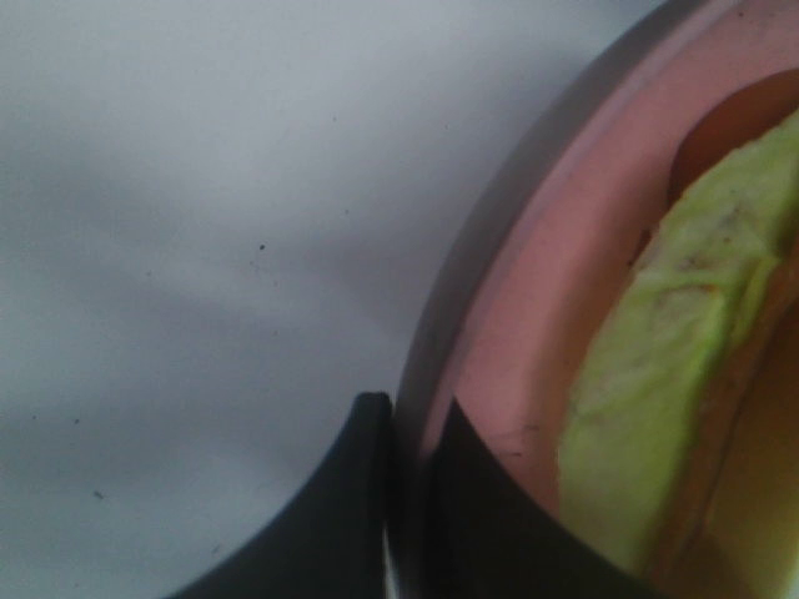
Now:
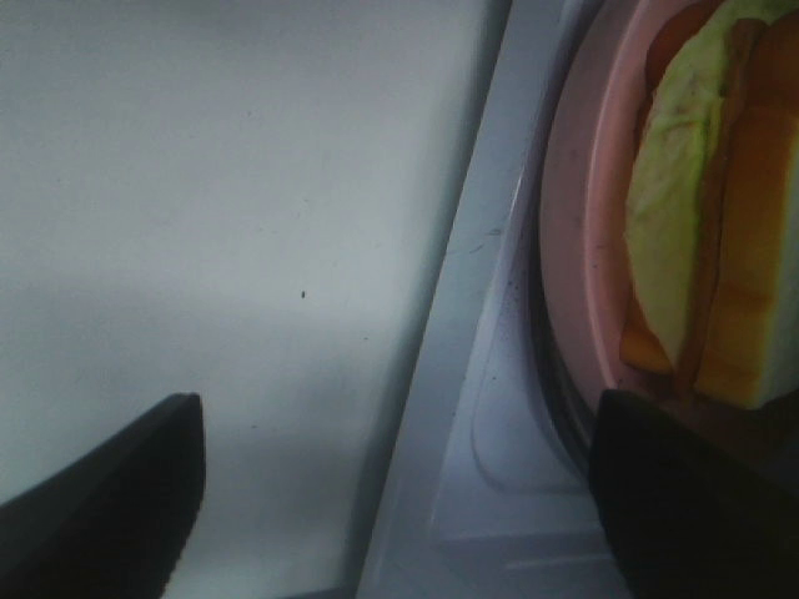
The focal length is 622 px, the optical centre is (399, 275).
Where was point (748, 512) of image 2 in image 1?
on the gripper
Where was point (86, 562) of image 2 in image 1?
on the gripper
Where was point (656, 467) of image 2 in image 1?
on the gripper
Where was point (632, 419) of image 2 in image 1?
on the gripper
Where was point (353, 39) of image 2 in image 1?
out of view
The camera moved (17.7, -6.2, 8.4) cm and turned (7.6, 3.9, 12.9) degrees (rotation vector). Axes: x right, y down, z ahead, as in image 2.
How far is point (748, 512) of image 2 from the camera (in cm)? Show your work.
In image 1: it moves with the camera, so can't triangulate
Estimated depth: about 7.7 cm
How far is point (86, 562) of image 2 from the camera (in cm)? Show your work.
In image 1: it moves with the camera, so can't triangulate
Estimated depth: about 7.7 cm
